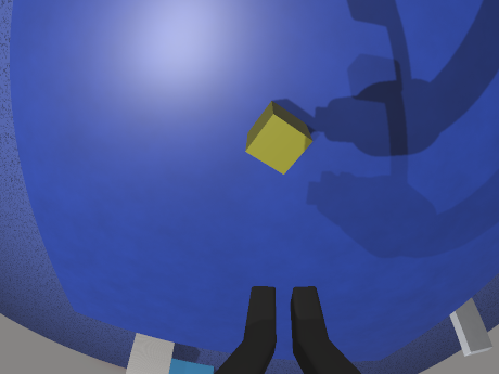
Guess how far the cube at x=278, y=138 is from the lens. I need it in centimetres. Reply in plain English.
In this image, the depth of the cube at x=278, y=138 is roughly 20.2 cm.

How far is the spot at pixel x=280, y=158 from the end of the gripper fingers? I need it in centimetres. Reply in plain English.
From the fingertips, the distance to the spot at pixel x=280, y=158 comes to 13.4 cm.

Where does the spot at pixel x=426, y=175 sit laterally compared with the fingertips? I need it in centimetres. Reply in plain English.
Centering the tool tip on the spot at pixel x=426, y=175 calls for a sideways translation of 18.5 cm to the right.

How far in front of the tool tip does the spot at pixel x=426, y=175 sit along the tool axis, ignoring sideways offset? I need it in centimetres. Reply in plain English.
Projected onto the approach axis, the distance from the fingertips to the spot at pixel x=426, y=175 comes to 17.6 cm.

